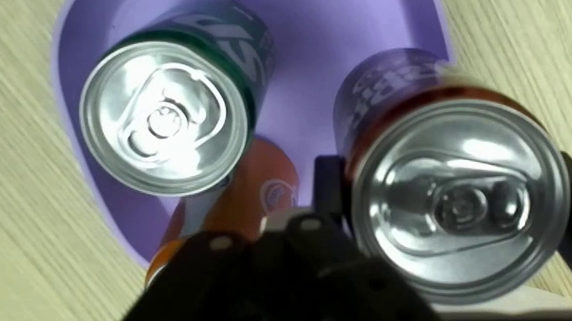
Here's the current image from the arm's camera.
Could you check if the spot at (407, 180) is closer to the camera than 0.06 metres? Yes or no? No
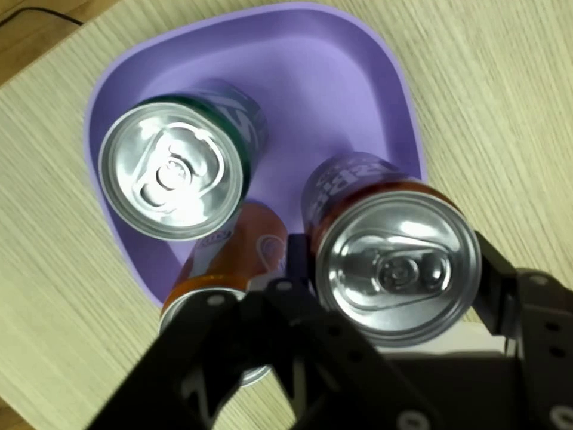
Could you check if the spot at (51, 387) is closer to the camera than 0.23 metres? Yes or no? No
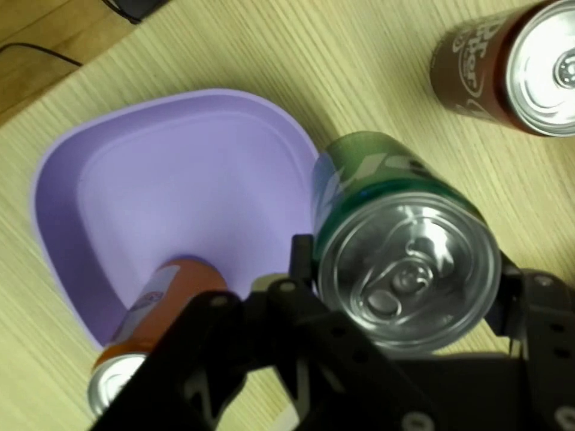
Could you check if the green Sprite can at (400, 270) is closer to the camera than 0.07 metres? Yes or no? No
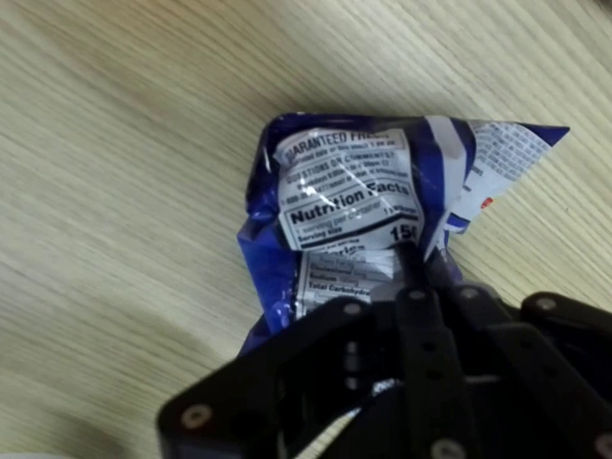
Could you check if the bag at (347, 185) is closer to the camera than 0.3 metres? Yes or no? Yes
